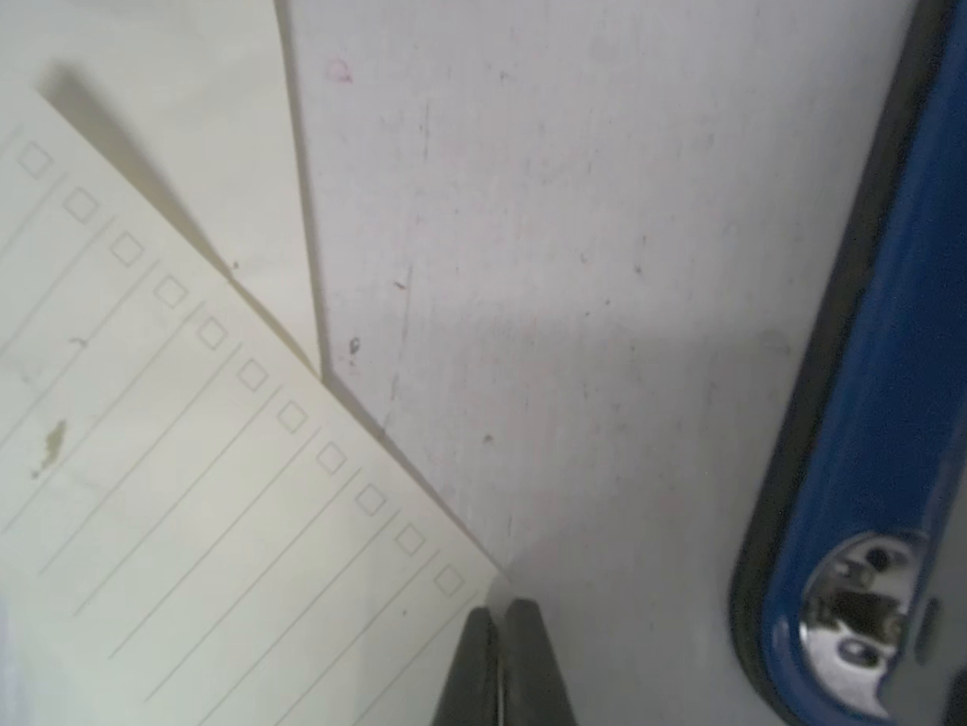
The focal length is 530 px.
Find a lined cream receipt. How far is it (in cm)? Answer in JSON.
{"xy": [248, 582], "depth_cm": 9.7}
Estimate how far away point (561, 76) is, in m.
0.094
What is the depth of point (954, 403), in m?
0.087
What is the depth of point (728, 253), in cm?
9.3
